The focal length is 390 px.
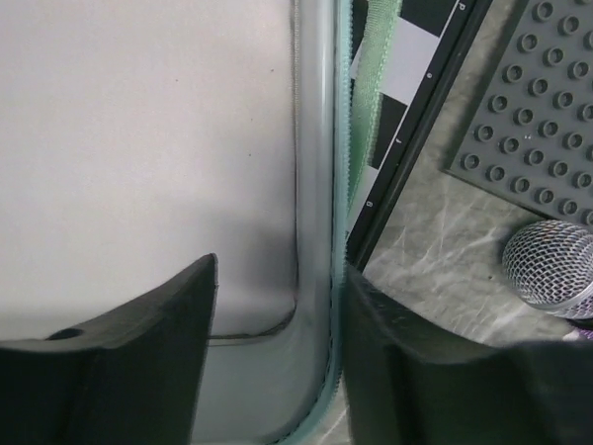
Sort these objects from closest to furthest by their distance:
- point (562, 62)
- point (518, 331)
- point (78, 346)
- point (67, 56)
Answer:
point (78, 346) < point (67, 56) < point (562, 62) < point (518, 331)

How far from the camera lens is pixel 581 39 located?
198 millimetres

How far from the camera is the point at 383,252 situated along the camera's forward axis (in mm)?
232

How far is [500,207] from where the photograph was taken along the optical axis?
0.233 m

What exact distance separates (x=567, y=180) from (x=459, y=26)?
4.05 inches

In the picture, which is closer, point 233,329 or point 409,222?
point 233,329

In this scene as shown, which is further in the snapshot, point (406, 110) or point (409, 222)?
point (409, 222)

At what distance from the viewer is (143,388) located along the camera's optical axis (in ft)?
0.246

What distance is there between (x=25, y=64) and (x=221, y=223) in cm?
11.7

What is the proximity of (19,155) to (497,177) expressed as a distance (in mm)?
244

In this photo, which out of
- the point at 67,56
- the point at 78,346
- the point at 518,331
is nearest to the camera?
the point at 78,346

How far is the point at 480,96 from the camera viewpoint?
20.3 cm

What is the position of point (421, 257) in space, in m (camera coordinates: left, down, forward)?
(-0.075, 0.021, 0.235)

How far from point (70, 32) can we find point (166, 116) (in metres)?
0.056

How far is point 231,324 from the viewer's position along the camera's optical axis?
0.205 meters

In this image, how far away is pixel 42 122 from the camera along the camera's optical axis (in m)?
0.181

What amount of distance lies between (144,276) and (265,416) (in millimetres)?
97

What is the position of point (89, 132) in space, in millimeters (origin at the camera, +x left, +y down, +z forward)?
(100, -44, 184)

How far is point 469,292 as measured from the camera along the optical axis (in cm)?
24.2

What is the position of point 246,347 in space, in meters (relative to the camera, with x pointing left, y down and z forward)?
(0.026, 0.064, 0.199)

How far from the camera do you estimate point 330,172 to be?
127 mm

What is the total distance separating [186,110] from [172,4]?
0.047 metres

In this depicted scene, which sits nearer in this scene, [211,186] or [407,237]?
[211,186]
